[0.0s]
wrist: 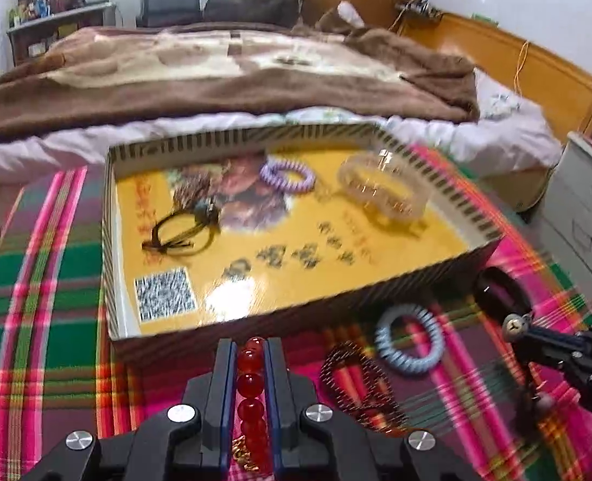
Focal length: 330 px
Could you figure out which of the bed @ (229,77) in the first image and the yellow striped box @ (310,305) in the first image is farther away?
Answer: the bed
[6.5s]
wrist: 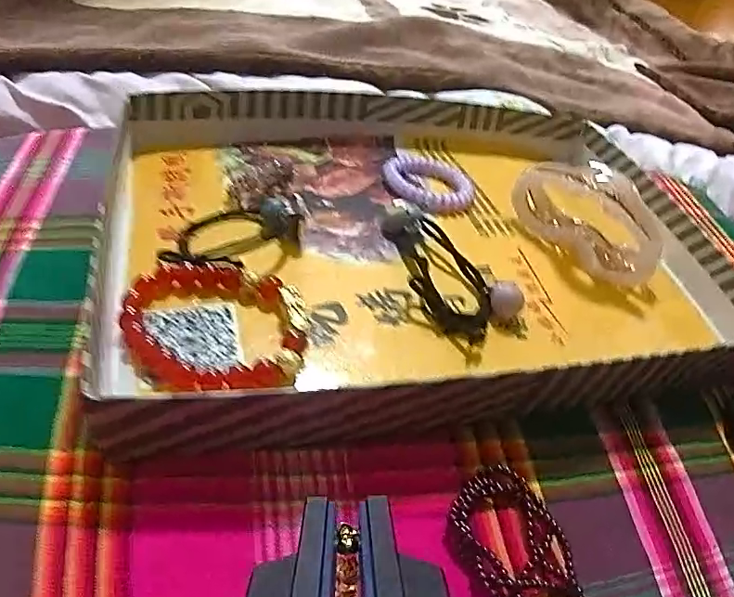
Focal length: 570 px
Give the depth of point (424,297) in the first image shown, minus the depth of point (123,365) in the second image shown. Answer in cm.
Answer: 5.2 cm
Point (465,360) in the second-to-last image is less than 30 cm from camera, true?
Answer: yep
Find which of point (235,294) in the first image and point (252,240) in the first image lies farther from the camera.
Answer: point (252,240) in the first image
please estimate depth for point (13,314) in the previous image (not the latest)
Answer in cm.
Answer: roughly 17.1 cm
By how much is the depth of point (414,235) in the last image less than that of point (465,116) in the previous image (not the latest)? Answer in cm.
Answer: 57.3 cm
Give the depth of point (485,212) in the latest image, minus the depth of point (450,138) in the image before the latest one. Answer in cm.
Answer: -41.1 cm
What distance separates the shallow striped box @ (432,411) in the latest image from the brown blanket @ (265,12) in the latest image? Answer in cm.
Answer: roughly 74.9 cm
